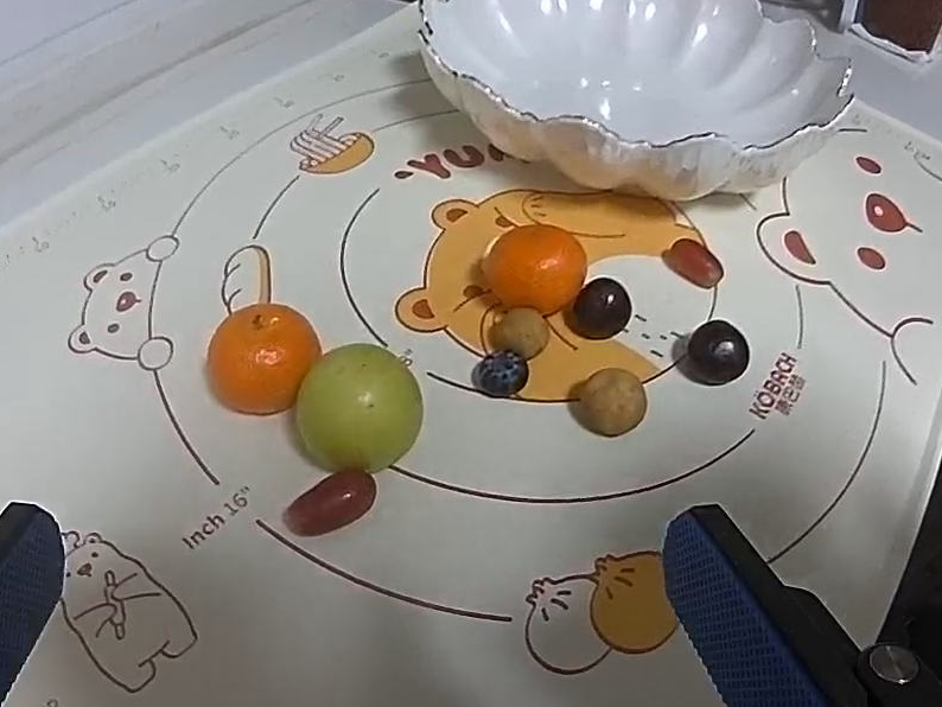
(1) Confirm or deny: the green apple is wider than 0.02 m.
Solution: yes
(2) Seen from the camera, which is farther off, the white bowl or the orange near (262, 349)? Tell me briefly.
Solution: The white bowl is farther.
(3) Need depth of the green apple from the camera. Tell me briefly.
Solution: Around 0.264 m.
